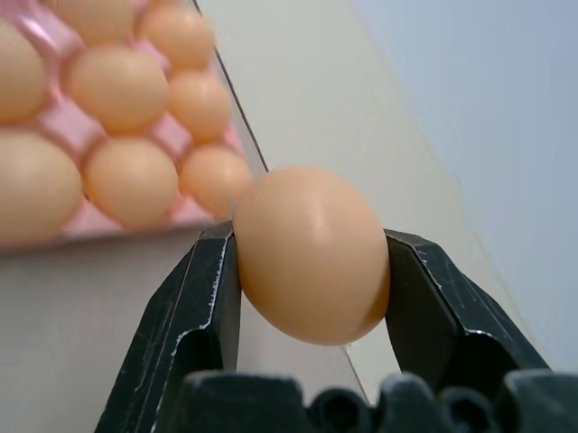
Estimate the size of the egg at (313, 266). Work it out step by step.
Physical span ≈ 4.5 cm
Endpoints: (300, 167), (325, 345)
Apparent span = √((325 − 300)² + (345 − 167)²) = 180 px
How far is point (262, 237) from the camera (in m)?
0.083
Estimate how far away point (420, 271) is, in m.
0.072
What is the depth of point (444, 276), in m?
0.069
